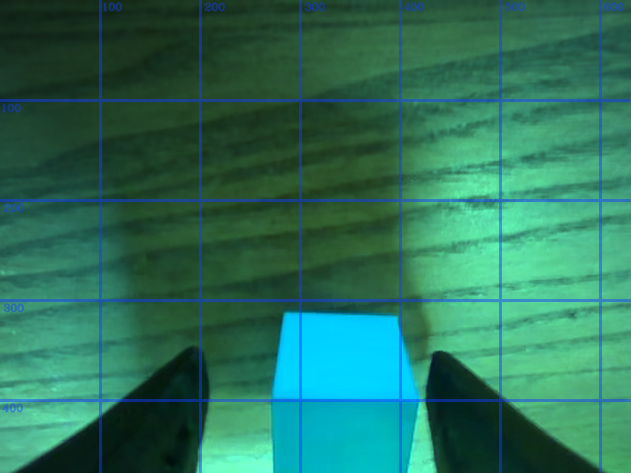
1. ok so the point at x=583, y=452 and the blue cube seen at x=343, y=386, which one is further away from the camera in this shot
the point at x=583, y=452
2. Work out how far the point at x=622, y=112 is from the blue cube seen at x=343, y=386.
about 72 mm
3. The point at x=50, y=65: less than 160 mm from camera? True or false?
true
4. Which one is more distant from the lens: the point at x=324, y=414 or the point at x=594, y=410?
the point at x=594, y=410
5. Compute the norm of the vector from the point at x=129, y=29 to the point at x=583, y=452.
about 144 mm
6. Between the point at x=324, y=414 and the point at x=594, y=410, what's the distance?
about 78 mm
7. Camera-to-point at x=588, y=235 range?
about 89 mm
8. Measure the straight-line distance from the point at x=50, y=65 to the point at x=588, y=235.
about 109 mm
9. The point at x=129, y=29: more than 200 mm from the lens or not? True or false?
false
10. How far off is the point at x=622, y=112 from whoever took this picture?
about 79 mm
